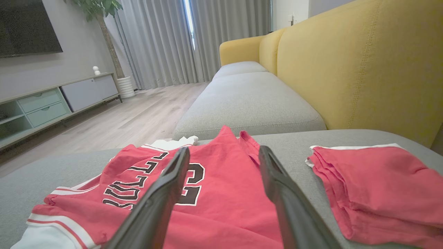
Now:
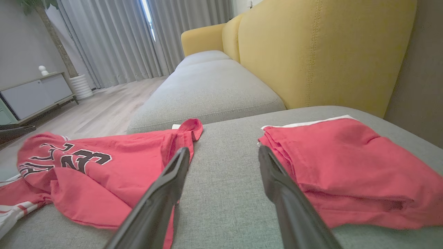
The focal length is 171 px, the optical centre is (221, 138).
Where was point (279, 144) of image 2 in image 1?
[330, 165]
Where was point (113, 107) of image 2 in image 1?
[152, 108]
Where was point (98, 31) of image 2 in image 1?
[145, 38]
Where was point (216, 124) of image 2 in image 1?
[261, 137]
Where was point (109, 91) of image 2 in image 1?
[149, 92]
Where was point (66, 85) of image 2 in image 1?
[114, 85]
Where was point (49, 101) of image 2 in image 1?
[98, 97]
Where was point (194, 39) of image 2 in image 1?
[232, 50]
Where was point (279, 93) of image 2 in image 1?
[320, 112]
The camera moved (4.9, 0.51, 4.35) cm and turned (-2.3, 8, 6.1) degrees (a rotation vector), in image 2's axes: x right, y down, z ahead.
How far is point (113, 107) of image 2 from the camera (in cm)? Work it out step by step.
Match in image 1: (152, 108)
Lens distortion: small
With the camera's turn undone = (152, 108) rotated by (2.3, -8, -6.1) degrees = (118, 108)
Disparity in x = 118 − 113 = 5 px, too small to triangulate
Depth by eye ≈ 200.1 cm
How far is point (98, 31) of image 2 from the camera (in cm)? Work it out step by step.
Match in image 1: (145, 38)
Lens distortion: small
With the camera's turn undone = (145, 38) rotated by (2.3, -8, -6.1) degrees = (100, 31)
Disparity in x = 100 − 98 = 2 px, too small to triangulate
Depth by eye ≈ 291.7 cm
